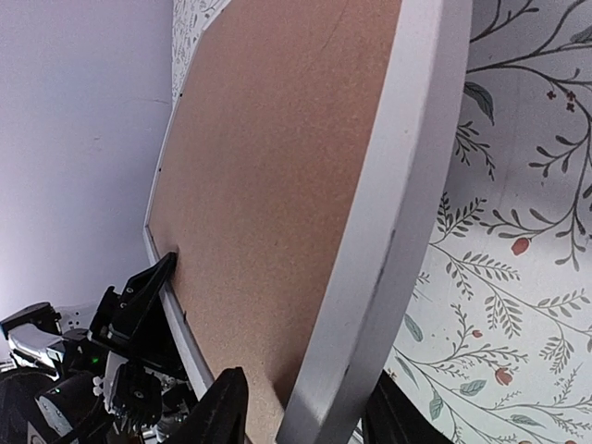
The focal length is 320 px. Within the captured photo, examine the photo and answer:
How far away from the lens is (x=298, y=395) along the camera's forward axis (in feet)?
0.269

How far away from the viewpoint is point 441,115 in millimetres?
68

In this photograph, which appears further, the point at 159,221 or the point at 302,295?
the point at 159,221

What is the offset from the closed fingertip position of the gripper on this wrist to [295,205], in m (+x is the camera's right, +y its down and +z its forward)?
(-0.002, -0.057, 0.017)

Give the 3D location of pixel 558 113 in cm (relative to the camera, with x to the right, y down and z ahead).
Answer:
(11.6, -4.8, 10.2)

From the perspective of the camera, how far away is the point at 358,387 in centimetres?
7.2

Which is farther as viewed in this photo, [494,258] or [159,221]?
[159,221]

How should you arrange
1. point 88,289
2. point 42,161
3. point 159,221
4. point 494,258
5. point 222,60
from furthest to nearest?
point 88,289
point 42,161
point 159,221
point 222,60
point 494,258

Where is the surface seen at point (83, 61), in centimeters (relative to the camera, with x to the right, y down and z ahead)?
(-53.5, -39.7, 59.3)

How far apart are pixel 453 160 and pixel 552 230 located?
0.217 ft

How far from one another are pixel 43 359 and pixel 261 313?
1.238ft

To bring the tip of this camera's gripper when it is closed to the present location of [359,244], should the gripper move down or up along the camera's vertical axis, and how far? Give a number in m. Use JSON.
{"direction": "up", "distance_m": 0.046}

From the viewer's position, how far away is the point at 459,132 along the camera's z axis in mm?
150

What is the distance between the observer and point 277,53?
0.148 metres

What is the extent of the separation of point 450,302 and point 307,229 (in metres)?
0.122

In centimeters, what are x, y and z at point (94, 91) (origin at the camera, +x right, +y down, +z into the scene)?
(-50.9, -32.4, 63.3)

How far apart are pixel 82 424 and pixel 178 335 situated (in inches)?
5.74

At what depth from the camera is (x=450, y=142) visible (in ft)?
0.226

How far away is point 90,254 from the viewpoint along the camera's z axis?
0.722 m

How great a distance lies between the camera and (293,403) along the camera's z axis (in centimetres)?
8.3

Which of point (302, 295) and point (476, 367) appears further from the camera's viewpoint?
point (476, 367)

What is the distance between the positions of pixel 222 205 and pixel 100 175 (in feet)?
2.320

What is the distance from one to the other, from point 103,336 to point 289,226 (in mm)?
216

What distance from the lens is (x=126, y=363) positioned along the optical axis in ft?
0.694

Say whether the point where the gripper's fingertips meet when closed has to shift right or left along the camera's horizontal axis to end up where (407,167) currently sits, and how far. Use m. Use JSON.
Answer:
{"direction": "right", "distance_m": 0.023}

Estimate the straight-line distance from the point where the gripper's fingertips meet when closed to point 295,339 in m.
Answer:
0.014

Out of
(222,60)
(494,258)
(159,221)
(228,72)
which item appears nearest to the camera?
(494,258)
